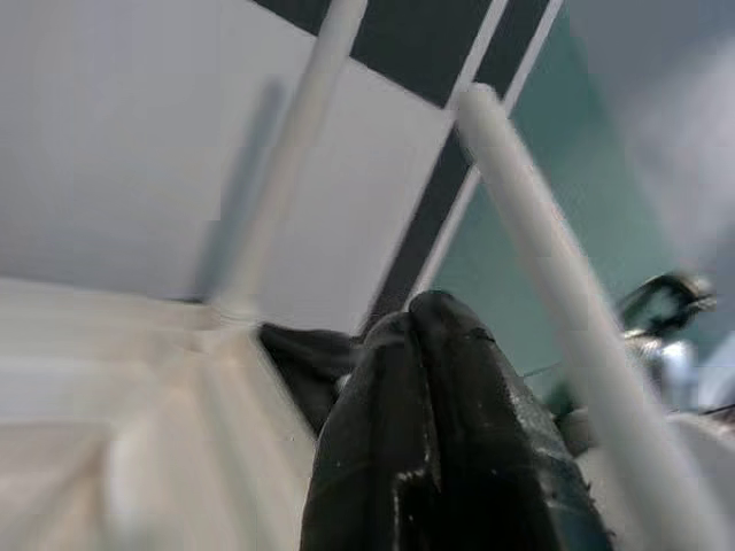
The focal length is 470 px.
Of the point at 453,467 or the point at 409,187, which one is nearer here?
the point at 453,467

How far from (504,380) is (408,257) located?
564 millimetres

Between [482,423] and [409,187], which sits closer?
[482,423]

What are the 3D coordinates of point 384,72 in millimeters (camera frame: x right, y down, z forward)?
(17, -219, 482)

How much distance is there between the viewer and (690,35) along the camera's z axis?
866mm

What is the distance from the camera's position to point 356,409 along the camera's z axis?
6.6 cm

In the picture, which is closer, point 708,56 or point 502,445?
point 502,445

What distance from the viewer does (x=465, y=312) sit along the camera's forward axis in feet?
0.28

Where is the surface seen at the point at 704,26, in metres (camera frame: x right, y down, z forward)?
(0.649, -0.490, 0.872)

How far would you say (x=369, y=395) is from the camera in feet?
0.22

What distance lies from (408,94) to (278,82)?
0.14 metres

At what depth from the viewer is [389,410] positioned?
0.06 metres

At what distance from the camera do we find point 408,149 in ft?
1.80

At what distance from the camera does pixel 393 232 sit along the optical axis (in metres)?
0.60

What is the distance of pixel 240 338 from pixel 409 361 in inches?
10.93

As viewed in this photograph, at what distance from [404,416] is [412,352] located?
13 millimetres

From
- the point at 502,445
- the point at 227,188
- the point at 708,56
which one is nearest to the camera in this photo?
the point at 502,445

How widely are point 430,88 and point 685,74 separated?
2.318ft

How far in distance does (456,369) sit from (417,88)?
1.636ft

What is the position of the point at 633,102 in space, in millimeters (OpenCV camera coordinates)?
(512, -343, 874)

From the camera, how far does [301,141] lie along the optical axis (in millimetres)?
328

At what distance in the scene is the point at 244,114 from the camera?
0.46 m

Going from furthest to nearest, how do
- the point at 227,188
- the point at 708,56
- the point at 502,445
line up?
the point at 708,56 → the point at 227,188 → the point at 502,445
